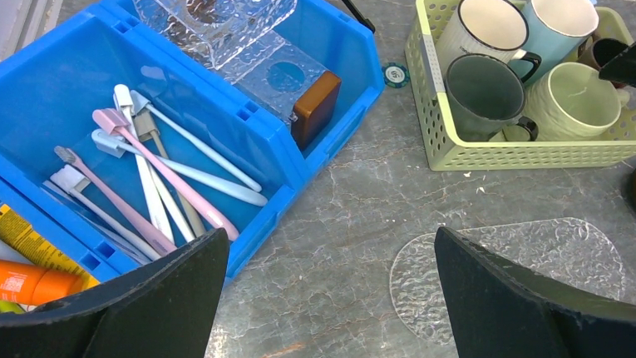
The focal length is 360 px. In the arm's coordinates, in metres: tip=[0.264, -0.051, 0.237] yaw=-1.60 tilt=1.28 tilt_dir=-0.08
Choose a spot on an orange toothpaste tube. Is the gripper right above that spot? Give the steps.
Orange toothpaste tube: pixel (20, 282)
Where the gripper would land: (297, 298)
Offset right in the picture ≈ -0.211 m
Offset up in the picture ≈ 0.001 m
Picture right, in the arm's axes = (cos(yaw), sin(yaw)) = (cos(-1.60), sin(-1.60)) = (-0.029, -1.000)
Picture up, in the arm's axes = (-sin(yaw), cos(yaw)) = (1.000, -0.029)
Move = offset right × picture right + offset up × picture up = -0.211 × (-0.029, -1.000) + 0.001 × (1.000, -0.029) = (0.007, 0.211) m
New position = tip + move = (0.264, -0.051) + (0.007, 0.211) = (0.271, 0.160) m
Distance to move = √(0.007² + 0.211²) = 0.211 m
Lined up (within 0.02 m)? 0.211 ≥ 0.02, so no
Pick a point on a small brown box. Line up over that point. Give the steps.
Small brown box: pixel (313, 107)
Where the gripper would land: (297, 298)
Offset right in the picture ≈ 0.006 m
Offset up in the picture ≈ 0.170 m
Picture right, in the arm's axes = (cos(yaw), sin(yaw)) = (cos(-1.60), sin(-1.60)) = (-0.029, -1.000)
Picture up, in the arm's axes = (-sin(yaw), cos(yaw)) = (1.000, -0.029)
Move = offset right × picture right + offset up × picture up = 0.006 × (-0.029, -1.000) + 0.170 × (1.000, -0.029) = (0.170, -0.011) m
New position = tip + move = (0.264, -0.051) + (0.170, -0.011) = (0.434, -0.062) m
Distance to move = √(0.170² + (-0.011)²) = 0.170 m
Lined up to begin with (within 0.02 m)? 0.170 ≥ 0.02, so no
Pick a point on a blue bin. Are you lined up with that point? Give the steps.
Blue bin: pixel (318, 28)
Where the gripper would land: (297, 298)
Offset right in the picture ≈ 0.008 m
Offset up in the picture ≈ 0.263 m
Picture right, in the arm's axes = (cos(yaw), sin(yaw)) = (cos(-1.60), sin(-1.60)) = (-0.029, -1.000)
Picture up, in the arm's axes = (-sin(yaw), cos(yaw)) = (1.000, -0.029)
Move = offset right × picture right + offset up × picture up = 0.008 × (-0.029, -1.000) + 0.263 × (1.000, -0.029) = (0.263, -0.016) m
New position = tip + move = (0.264, -0.051) + (0.263, -0.016) = (0.527, -0.067) m
Distance to move = √(0.263² + (-0.016)²) = 0.263 m
Lined up (within 0.02 m)? 0.263 ≥ 0.02, so no
